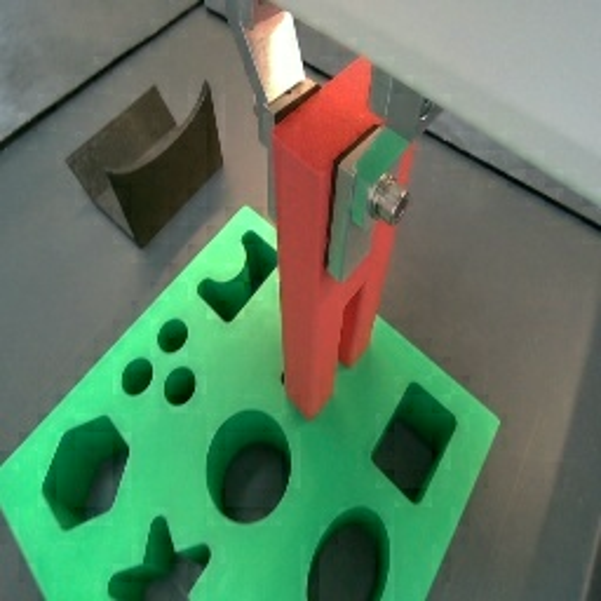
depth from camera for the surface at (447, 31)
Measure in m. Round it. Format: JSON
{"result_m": 0.07}

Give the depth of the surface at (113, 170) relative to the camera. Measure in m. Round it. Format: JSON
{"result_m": 0.31}

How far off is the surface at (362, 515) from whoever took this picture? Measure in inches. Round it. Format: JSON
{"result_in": 9}

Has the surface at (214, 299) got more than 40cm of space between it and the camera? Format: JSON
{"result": false}

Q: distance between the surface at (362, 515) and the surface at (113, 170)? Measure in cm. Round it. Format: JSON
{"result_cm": 28}

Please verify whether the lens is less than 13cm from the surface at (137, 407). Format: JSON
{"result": false}

